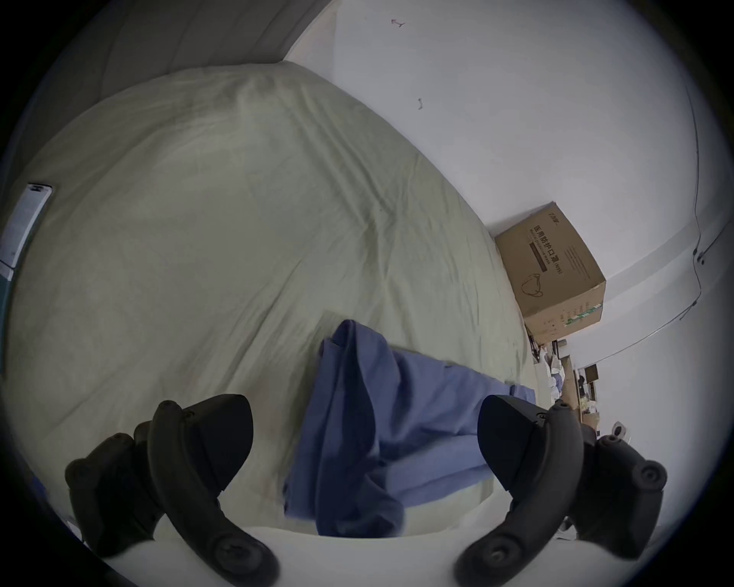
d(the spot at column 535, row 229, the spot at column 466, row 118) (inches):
30
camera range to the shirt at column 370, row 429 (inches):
5
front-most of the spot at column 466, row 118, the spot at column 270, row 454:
spot at column 270, row 454
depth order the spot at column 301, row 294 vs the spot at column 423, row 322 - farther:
spot at column 423, row 322
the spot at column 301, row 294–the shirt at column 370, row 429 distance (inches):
4
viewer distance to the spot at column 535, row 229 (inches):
39
